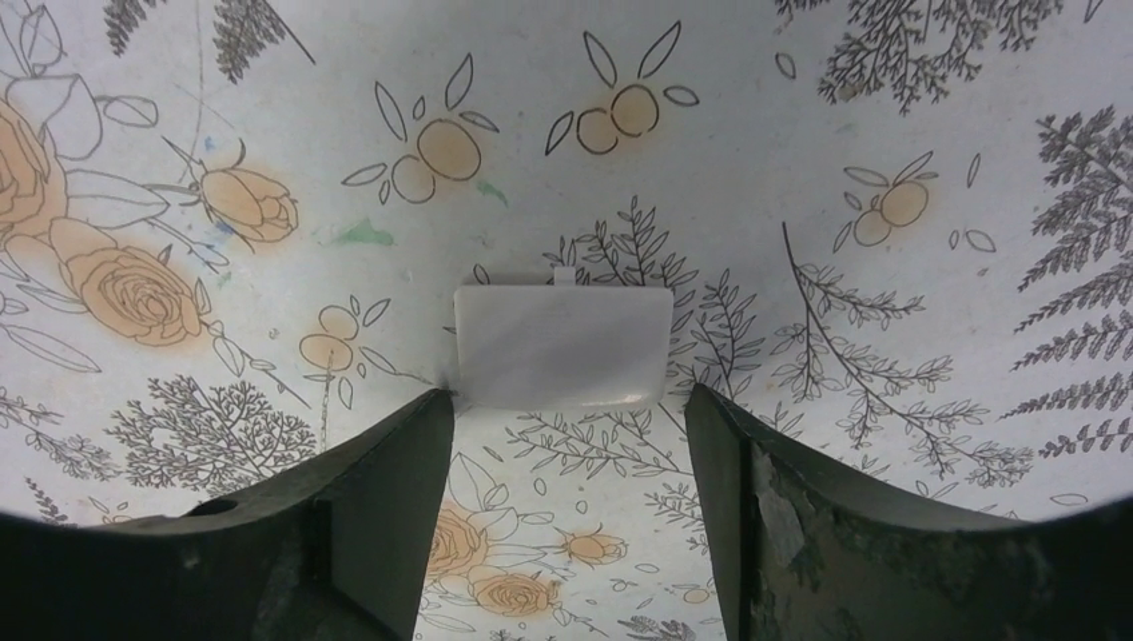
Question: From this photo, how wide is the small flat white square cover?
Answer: 50 millimetres

